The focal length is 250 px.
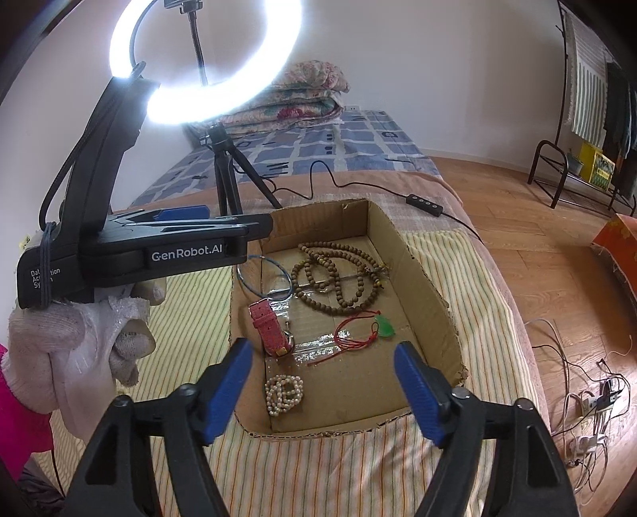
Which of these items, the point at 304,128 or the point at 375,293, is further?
the point at 304,128

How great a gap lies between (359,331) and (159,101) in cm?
38.7

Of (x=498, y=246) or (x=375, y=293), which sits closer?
(x=375, y=293)

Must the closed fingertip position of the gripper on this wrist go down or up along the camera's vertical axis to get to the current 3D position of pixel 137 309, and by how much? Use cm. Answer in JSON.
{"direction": "up", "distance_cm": 1.9}

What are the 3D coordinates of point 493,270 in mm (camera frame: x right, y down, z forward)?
(261, -9, 306)

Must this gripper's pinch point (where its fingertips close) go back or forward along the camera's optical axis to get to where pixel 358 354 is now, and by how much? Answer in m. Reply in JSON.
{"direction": "forward", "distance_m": 0.098}

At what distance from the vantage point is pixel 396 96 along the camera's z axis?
1171 mm

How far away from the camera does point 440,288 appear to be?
0.897ft

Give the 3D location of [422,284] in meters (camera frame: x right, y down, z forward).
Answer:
(0.095, 0.007, 0.216)

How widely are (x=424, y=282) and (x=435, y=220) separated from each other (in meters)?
0.211

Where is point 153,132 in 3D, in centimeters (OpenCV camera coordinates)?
(-69.6, -59.9, 70.9)

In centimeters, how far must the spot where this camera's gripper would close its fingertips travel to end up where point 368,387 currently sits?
10.7

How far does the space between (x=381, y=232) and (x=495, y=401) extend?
238mm

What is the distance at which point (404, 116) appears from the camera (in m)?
1.263

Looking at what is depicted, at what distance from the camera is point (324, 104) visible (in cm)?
88.2

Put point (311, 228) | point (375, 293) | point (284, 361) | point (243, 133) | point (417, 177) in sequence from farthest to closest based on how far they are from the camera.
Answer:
point (243, 133)
point (417, 177)
point (311, 228)
point (375, 293)
point (284, 361)

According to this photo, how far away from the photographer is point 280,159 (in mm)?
683

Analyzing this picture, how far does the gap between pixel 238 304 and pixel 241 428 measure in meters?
0.121

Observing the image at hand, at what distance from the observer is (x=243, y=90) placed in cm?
22.9

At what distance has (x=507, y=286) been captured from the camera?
28.7 cm

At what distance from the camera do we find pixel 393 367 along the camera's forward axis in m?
0.213

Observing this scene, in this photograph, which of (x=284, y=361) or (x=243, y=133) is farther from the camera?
(x=243, y=133)

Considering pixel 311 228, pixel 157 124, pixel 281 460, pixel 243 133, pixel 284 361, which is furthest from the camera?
pixel 243 133

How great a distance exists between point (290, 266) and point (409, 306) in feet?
0.521

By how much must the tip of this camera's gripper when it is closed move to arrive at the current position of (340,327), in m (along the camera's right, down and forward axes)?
(0.020, 0.017, 0.122)

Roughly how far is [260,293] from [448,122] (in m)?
1.678

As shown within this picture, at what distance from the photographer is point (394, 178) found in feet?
1.594
